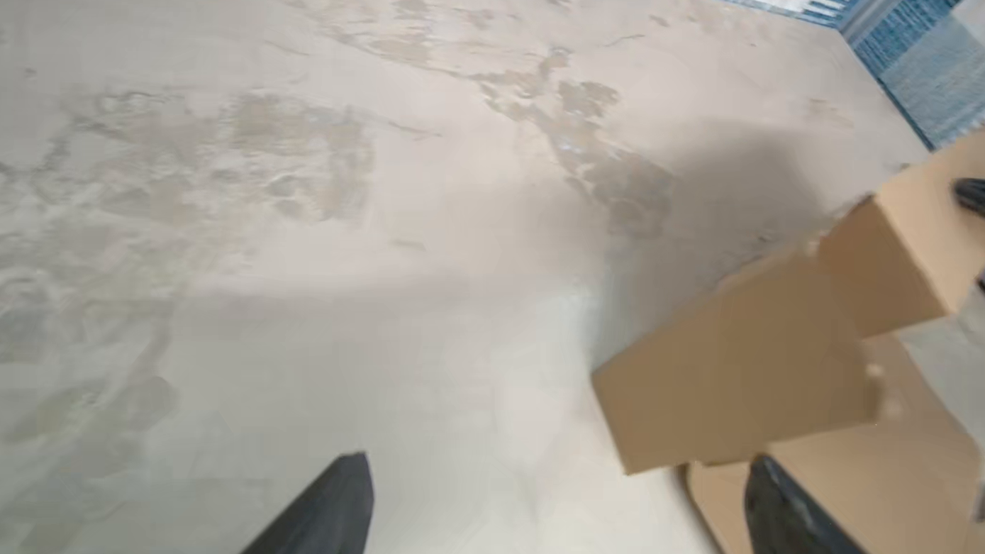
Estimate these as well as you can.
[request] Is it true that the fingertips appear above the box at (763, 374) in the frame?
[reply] No
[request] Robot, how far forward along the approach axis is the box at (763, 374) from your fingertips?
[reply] 64 mm
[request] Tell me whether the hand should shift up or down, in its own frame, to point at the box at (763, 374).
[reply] Down
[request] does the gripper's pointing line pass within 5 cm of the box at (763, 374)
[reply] No
